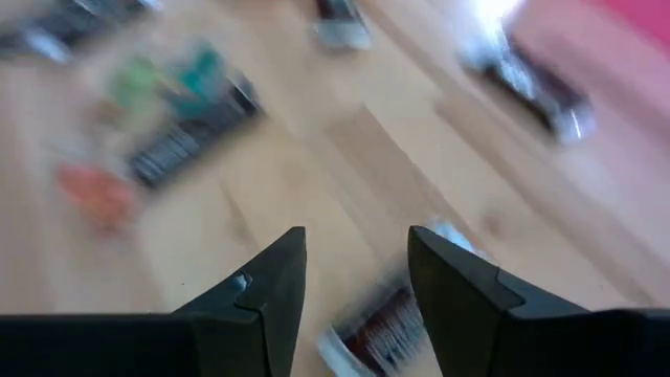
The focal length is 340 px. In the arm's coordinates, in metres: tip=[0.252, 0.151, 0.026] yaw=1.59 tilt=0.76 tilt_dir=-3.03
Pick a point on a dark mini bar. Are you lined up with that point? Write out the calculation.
Dark mini bar: pixel (379, 322)
Where the gripper would land if lowered vertically: (365, 267)
Error right in the picture: about 0.006 m
Error up in the picture: about -0.023 m
Picture right, in the arm's axes = (cos(yaw), sin(yaw)) = (cos(1.59), sin(1.59)) = (-0.019, 1.000)
Picture up, in the arm's axes = (-sin(yaw), cos(yaw)) = (-1.000, -0.019)
Move = error right * picture right + error up * picture up = 0.006 * (-0.019, 1.000) + (-0.023) * (-1.000, -0.019) = (0.023, 0.006) m
New position = tip + move = (0.252, 0.151) + (0.023, 0.006) = (0.275, 0.157) m
Length of the move = sqrt(0.023^2 + 0.006^2) = 0.024 m
Lined up (within 0.02 m)? 0.024 >= 0.02, so no
